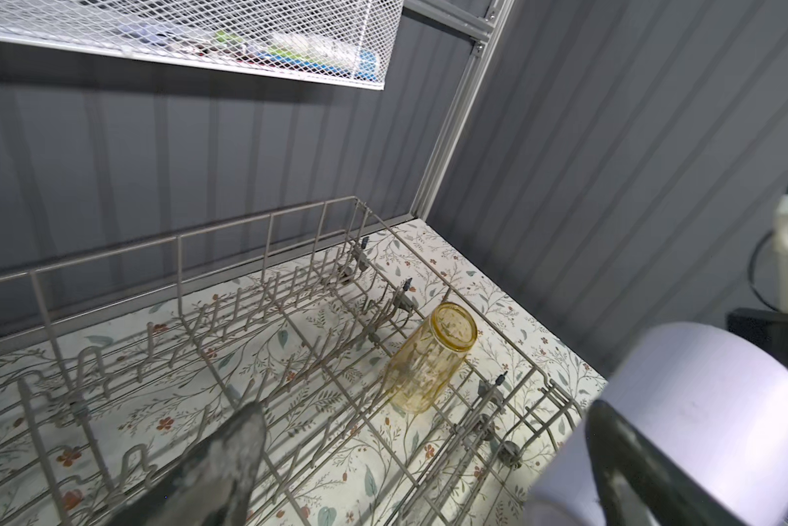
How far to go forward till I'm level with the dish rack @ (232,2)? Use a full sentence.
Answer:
The forward distance from the fingertips along the approach axis to the dish rack @ (232,2) is 25.9 centimeters.
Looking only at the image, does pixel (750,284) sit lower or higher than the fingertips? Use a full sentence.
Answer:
Pixel (750,284) is higher in the image.
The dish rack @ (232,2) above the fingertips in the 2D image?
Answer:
Yes.
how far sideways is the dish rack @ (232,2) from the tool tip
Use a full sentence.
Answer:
The lateral move that lines the hand up with the dish rack @ (232,2) is 15.8 centimeters to the left.
